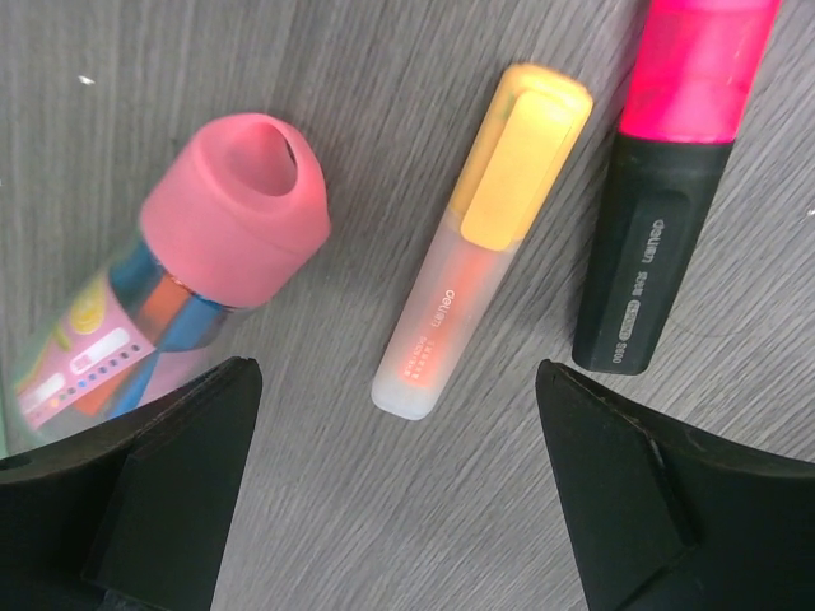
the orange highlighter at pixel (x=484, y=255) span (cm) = 11.5
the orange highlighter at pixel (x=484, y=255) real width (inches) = 0.9
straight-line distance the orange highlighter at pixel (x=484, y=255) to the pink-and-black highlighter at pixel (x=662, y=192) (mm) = 47
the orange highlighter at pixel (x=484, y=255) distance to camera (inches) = 5.4
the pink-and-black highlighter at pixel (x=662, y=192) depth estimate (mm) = 123
